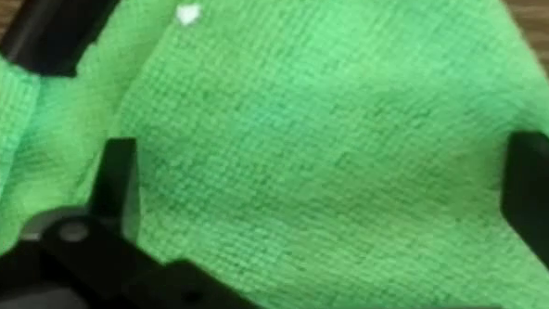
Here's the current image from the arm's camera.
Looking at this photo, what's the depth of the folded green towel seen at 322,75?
164 mm
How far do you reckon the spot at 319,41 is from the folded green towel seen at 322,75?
9 mm
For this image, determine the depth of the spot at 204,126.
165 mm
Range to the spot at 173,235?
174 mm
